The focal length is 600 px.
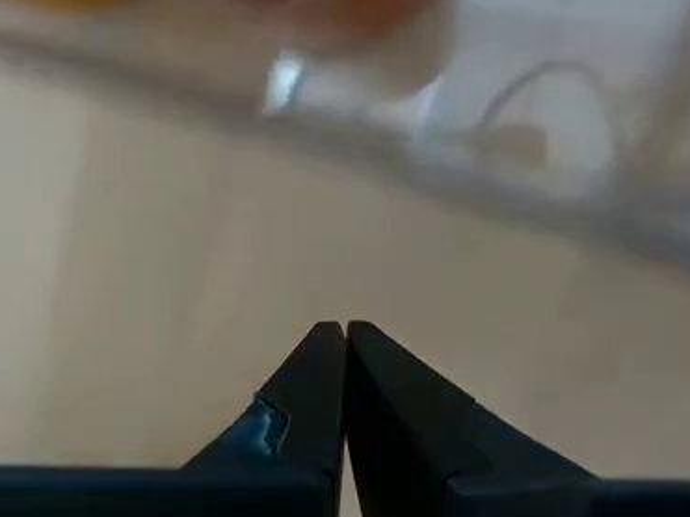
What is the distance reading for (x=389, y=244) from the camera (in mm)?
159

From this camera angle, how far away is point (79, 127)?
0.172 m

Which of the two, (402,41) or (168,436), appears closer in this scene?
(402,41)

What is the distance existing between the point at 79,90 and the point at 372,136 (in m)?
0.089

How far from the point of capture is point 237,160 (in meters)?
0.164

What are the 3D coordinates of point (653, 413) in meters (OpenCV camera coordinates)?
(0.072, 0.036, 0.152)

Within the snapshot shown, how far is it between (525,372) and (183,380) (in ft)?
0.310

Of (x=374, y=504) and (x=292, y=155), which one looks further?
(x=292, y=155)

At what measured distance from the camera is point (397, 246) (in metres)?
0.159

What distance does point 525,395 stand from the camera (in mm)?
157

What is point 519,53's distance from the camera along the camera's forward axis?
5.82 inches

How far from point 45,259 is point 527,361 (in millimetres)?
143

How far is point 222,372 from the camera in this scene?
0.566 ft

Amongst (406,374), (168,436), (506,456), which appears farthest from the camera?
(168,436)

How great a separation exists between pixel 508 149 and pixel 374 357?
0.269 ft

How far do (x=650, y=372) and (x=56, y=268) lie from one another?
0.165 metres

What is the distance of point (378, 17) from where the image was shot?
0.152m

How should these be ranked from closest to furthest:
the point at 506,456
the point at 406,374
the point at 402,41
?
the point at 506,456 < the point at 406,374 < the point at 402,41

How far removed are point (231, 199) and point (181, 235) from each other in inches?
0.74

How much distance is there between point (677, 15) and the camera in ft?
0.462

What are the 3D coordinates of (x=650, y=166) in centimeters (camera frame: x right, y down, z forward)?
(6.8, -2.1, 14.5)

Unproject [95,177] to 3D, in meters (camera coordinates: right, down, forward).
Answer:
(-0.075, -0.024, 0.173)
